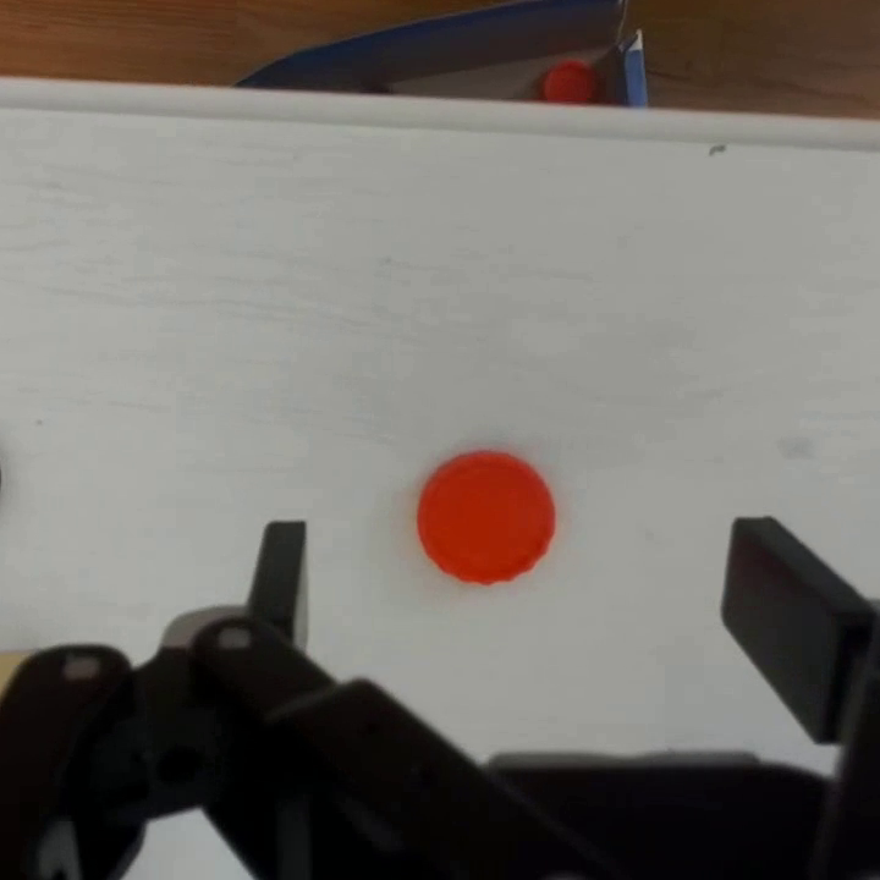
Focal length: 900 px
### To grasp the orange-red game disc at <485, 518>, what opening width is needed (mm)?
33 mm

### Could you work out the distance between the white tabletop at <181, 304> and the orange-red game disc at <485, 518> (mm)?
86 mm

